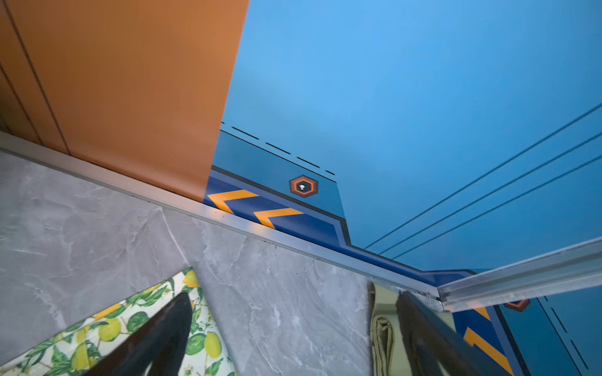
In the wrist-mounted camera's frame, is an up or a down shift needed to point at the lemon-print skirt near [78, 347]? It has to go down to point at the lemon-print skirt near [78, 347].
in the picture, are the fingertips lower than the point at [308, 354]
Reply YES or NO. NO.
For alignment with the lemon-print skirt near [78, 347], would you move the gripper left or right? From what I can see, left.
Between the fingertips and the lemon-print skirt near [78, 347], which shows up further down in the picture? The lemon-print skirt near [78, 347] is further down in the picture.
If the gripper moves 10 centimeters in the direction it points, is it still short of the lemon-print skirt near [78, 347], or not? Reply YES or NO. NO
